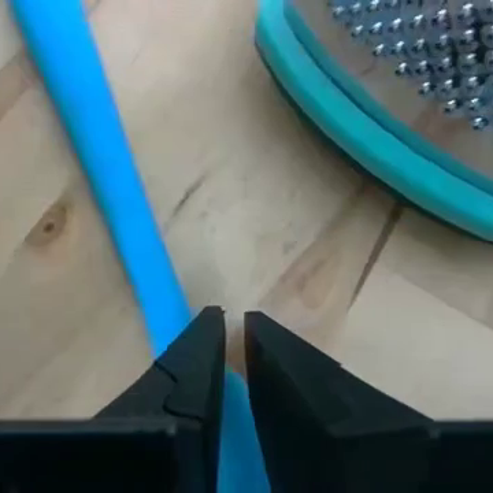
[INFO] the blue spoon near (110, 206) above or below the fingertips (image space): Above.
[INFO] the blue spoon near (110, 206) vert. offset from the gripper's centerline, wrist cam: Up 0.02 meters.
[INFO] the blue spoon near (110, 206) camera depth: 0.13 meters.
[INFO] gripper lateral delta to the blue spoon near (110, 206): Left 0.03 meters.
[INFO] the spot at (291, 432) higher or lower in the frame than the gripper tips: Lower.
